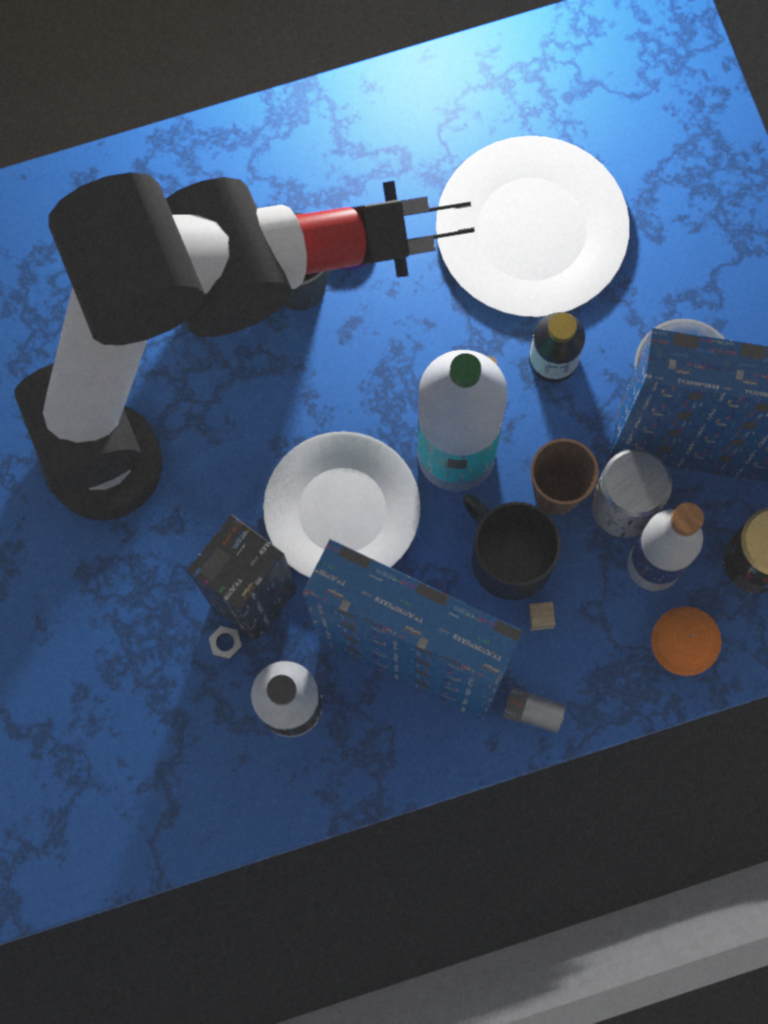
The depth of point <308, 461> is 1.87 meters.
Measured from the camera, the farther of the plate at <533, 226> and the bottle at <460, 419> is the plate.
Measured in 3D, the distance from the cup at <562, 475> to the bottle at <460, 419> is 0.28 meters.
The battery at <534, 710> and the plate at <533, 226> are 0.57 meters apart.
